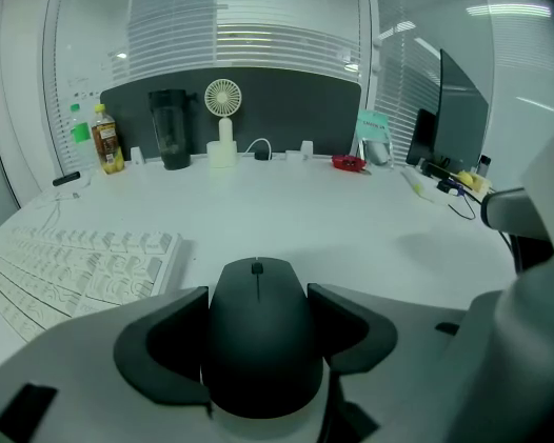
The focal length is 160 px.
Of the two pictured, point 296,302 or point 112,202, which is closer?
point 296,302

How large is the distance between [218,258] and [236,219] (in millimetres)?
66

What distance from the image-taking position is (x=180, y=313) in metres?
0.062

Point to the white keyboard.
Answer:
(80, 266)

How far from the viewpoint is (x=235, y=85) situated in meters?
0.280

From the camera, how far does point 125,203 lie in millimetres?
204

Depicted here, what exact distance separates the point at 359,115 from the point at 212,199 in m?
0.513

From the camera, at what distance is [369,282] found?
0.465 ft

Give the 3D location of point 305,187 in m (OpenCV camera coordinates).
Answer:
(0.056, -0.064, 0.299)

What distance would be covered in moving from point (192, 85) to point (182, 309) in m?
0.481

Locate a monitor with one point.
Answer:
[459,118]

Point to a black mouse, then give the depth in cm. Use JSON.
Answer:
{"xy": [259, 334], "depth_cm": 7.3}

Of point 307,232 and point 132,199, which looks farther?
point 132,199

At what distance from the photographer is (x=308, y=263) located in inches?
6.14

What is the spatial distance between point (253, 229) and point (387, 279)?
0.512 ft

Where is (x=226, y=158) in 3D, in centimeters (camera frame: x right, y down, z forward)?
(-12.2, -15.6, 35.9)

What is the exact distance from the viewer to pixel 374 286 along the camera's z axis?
0.138 metres

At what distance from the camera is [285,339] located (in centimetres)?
7.3

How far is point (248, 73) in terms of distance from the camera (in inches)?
11.84

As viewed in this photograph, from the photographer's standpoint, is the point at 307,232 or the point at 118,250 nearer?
the point at 118,250
